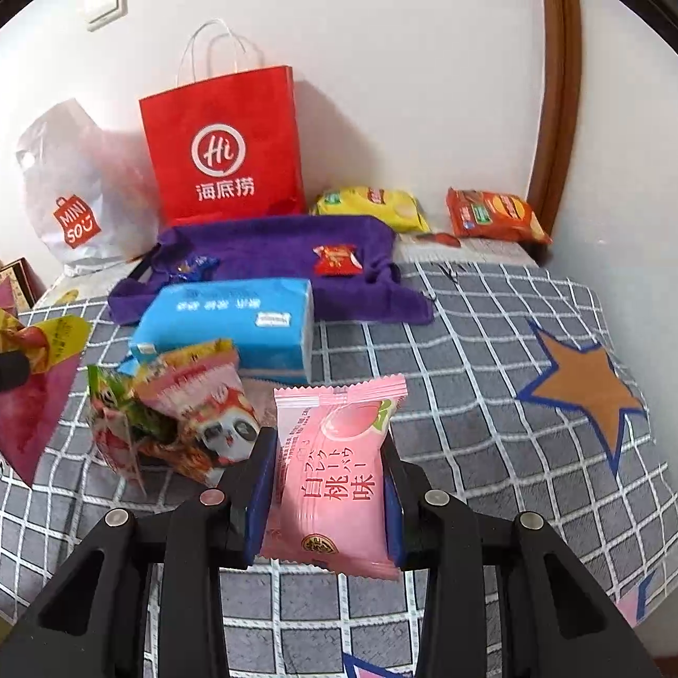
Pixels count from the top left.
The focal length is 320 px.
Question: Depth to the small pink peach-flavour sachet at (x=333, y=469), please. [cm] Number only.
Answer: 9.3

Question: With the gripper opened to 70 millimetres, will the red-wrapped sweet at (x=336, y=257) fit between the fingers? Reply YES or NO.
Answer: YES.

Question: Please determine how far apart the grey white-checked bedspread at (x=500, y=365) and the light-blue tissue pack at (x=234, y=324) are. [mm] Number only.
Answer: 242

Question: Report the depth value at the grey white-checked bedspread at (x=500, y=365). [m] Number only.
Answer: 0.275

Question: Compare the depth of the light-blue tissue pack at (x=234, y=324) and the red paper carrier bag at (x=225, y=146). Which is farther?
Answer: red paper carrier bag

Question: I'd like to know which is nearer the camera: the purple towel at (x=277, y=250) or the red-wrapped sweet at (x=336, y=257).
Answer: red-wrapped sweet

